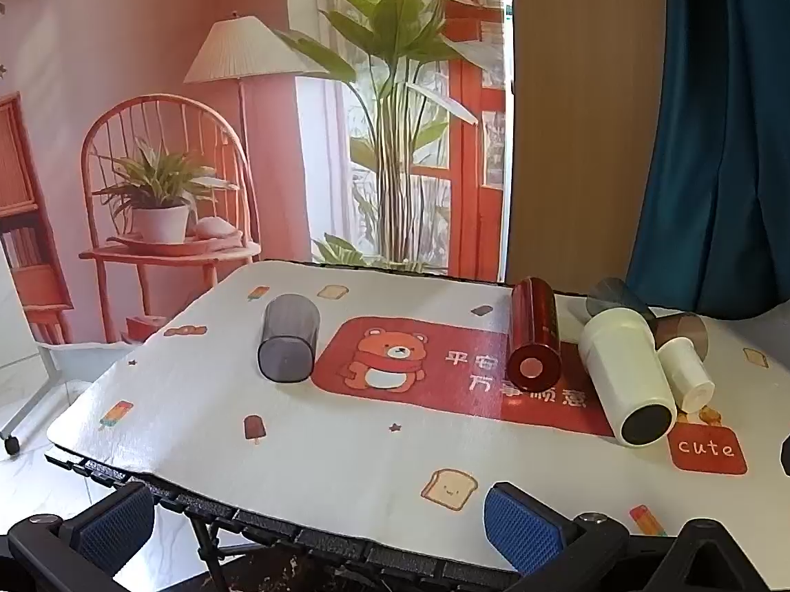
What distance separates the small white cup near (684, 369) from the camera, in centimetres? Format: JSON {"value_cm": 45.4}
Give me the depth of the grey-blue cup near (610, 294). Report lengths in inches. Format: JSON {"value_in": 23.3}
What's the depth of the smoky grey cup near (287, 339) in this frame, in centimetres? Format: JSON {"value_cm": 54.1}
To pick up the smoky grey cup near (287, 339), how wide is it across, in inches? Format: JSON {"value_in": 2.4}
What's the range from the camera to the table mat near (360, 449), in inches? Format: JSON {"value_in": 18.8}
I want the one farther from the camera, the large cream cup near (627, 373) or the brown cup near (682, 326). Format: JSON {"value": "brown cup"}
